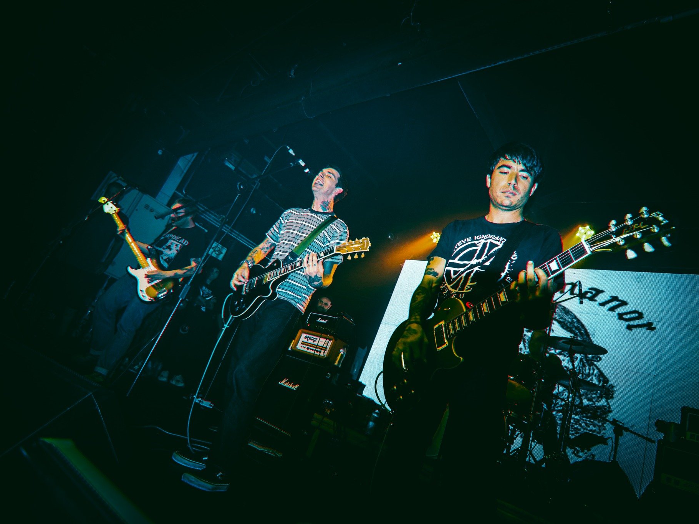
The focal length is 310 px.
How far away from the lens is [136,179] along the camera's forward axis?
702 cm

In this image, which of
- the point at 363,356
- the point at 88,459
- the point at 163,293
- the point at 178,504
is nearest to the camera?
the point at 88,459

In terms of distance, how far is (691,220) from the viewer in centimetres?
406

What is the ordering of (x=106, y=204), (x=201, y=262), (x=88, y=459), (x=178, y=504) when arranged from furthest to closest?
(x=106, y=204), (x=201, y=262), (x=178, y=504), (x=88, y=459)

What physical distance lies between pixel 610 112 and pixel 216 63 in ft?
22.6

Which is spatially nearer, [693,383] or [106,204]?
[693,383]

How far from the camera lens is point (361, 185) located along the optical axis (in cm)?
767

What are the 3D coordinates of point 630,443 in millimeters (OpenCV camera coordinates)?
(3605, 2328, 3732)

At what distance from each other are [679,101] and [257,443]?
6.06 m

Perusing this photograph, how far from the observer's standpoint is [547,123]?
168 inches

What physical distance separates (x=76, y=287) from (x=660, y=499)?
28.1 feet

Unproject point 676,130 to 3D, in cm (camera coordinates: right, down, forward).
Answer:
(402, -162, 356)

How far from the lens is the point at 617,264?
183 inches

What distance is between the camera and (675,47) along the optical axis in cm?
289

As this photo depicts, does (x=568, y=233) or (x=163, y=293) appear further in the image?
(x=568, y=233)

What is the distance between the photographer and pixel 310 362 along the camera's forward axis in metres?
3.68

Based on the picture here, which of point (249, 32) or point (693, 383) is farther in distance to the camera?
point (249, 32)

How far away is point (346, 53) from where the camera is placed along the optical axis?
4570 millimetres

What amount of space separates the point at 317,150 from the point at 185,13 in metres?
3.40

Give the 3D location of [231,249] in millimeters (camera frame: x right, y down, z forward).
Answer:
(-3502, -363, 9437)

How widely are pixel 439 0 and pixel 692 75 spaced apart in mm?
2808

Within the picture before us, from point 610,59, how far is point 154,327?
21.2 feet

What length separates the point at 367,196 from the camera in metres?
7.67
